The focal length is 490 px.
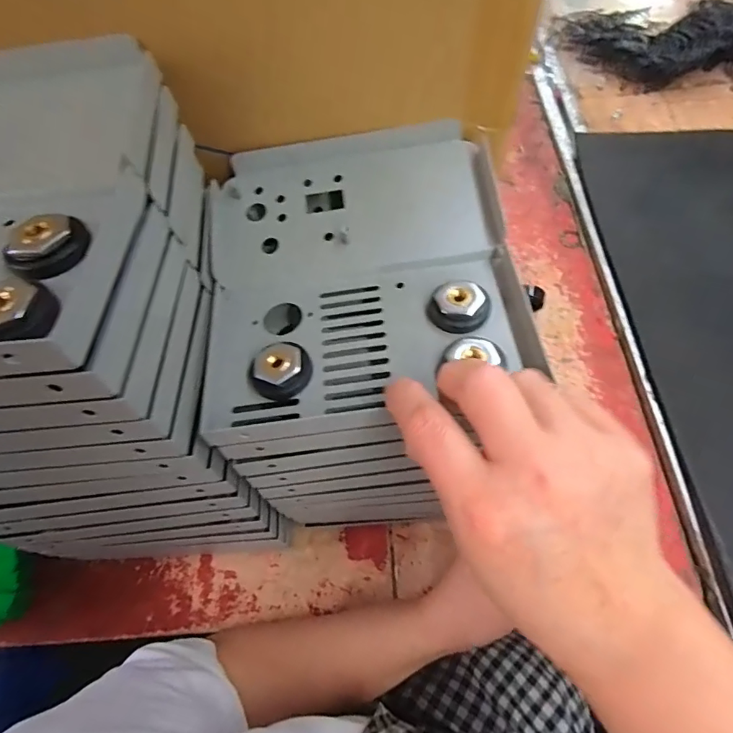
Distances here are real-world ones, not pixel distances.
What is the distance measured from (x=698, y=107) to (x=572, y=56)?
16.8 cm

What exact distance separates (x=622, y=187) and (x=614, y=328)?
17.9 cm

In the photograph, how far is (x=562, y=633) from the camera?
171 mm

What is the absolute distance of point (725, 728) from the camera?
15.4cm

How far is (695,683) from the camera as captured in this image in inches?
6.32

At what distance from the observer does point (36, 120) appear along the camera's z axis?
0.250 meters

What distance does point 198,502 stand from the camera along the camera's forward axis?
0.273 meters

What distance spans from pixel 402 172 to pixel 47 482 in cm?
24.9

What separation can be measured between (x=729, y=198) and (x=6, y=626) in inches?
30.44

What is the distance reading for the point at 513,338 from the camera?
0.241 metres

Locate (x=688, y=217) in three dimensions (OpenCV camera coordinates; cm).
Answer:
(33.2, -15.4, 50.7)

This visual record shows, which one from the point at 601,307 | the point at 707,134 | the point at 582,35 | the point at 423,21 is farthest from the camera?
the point at 582,35

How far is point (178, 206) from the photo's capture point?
0.235 meters

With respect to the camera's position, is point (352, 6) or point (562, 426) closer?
point (562, 426)

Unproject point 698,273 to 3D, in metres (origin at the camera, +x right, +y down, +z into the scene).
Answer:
(0.323, -0.091, 0.478)

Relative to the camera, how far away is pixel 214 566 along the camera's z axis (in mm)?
400

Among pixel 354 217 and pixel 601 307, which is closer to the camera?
pixel 354 217

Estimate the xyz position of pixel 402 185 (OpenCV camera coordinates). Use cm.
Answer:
(2.1, -10.5, 28.5)

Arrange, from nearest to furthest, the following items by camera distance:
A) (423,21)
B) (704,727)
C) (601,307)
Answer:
(704,727)
(423,21)
(601,307)

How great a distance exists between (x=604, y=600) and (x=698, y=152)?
1.867 ft

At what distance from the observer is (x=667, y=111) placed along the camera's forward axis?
1.951 feet

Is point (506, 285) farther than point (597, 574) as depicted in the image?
Yes
